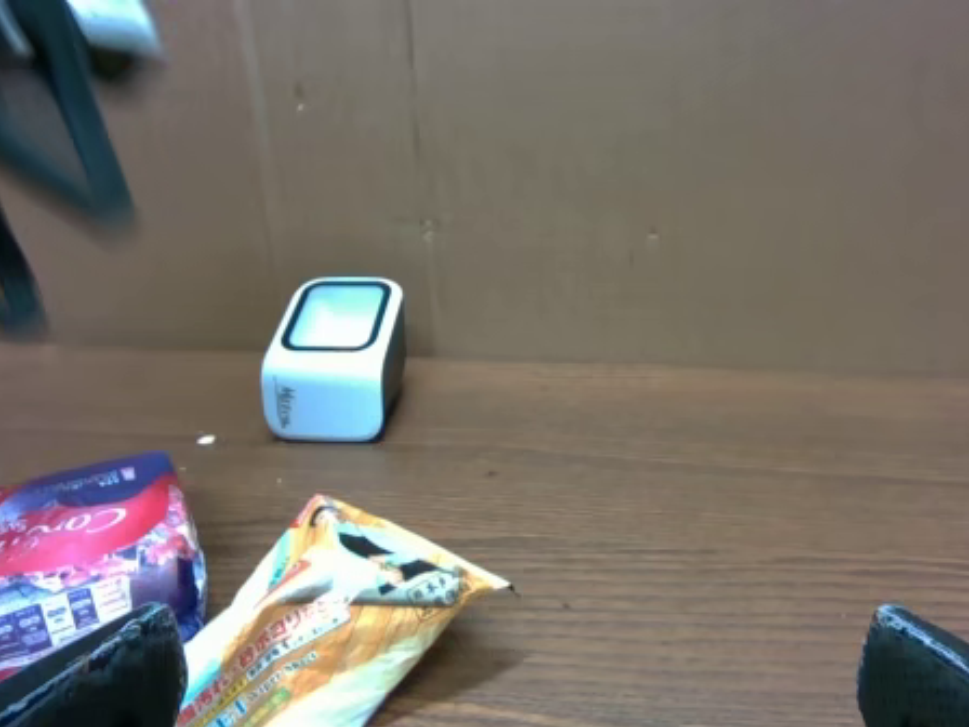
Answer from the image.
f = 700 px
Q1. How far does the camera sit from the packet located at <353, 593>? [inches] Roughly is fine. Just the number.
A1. 11

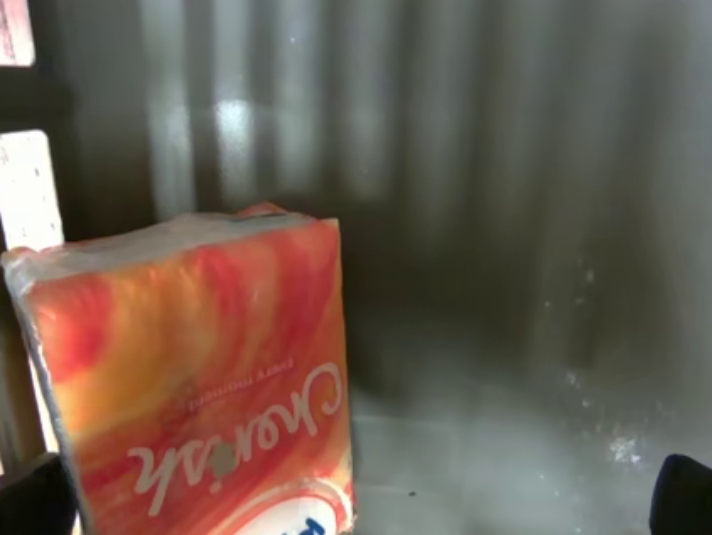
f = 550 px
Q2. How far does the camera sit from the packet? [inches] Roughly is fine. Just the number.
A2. 3

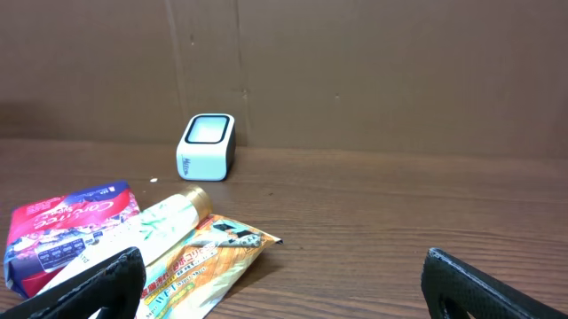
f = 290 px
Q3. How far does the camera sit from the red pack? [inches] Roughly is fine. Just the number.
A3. 12

